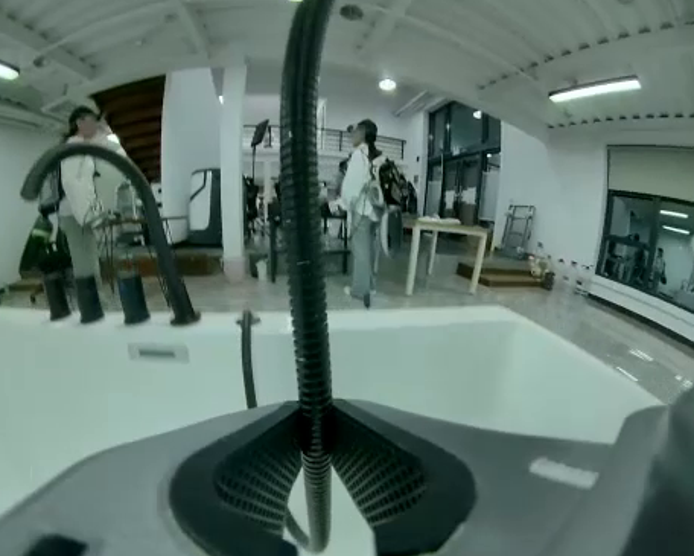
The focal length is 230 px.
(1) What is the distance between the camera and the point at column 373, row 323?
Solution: 396mm
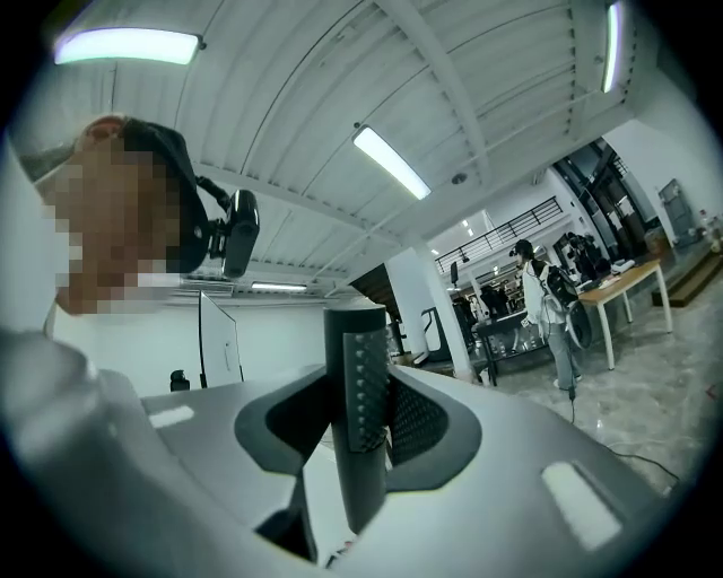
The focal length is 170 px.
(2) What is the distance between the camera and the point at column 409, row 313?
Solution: 3419mm
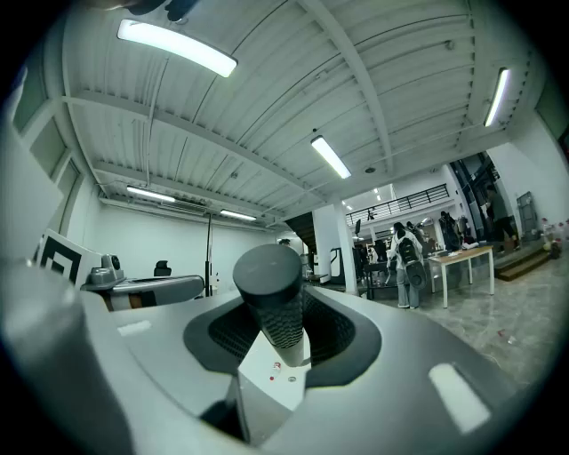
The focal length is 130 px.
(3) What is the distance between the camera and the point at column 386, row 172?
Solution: 2703mm
